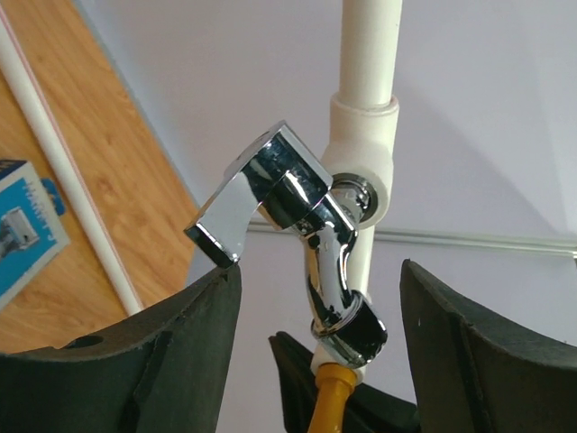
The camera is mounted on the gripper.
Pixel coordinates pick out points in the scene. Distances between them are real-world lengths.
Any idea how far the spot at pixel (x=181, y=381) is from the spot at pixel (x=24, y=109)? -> 48.2 cm
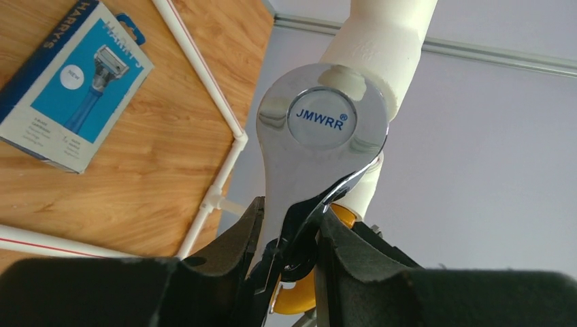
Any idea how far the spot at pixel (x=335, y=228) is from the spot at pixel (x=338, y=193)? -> 1.5 cm
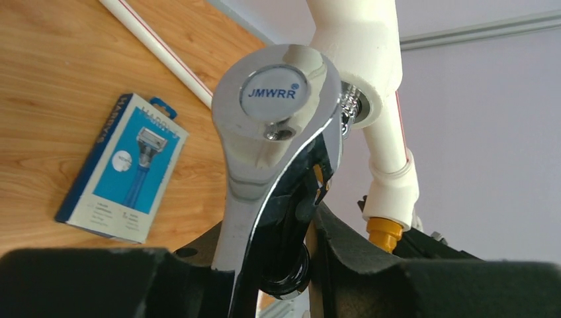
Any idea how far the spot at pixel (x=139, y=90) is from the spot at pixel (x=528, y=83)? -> 82.7 cm
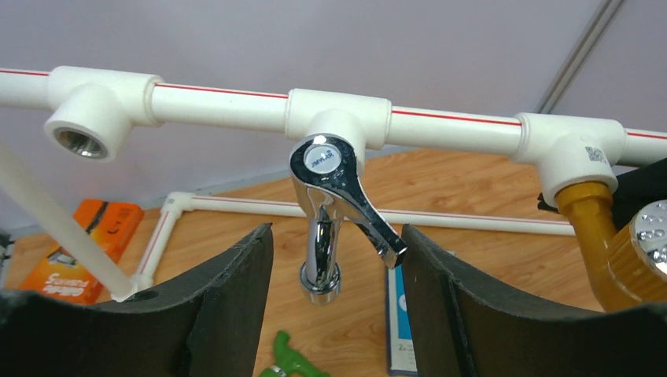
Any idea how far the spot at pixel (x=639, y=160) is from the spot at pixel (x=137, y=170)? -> 66.8 cm
